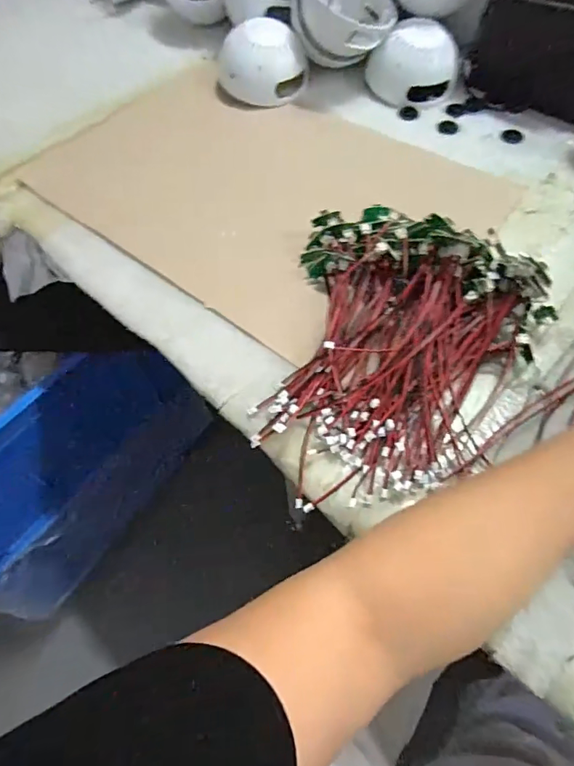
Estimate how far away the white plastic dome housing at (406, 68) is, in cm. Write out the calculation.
Edges: (365, 63), (461, 63)
Actual span ≈ 12.1 cm
Span in pixels = 461 - 365 = 96 px
Focal length ≈ 470 px
Distance from the camera = focal length · actual span / span in pixels = 470 · 12.1 / 96 = 59.2 cm
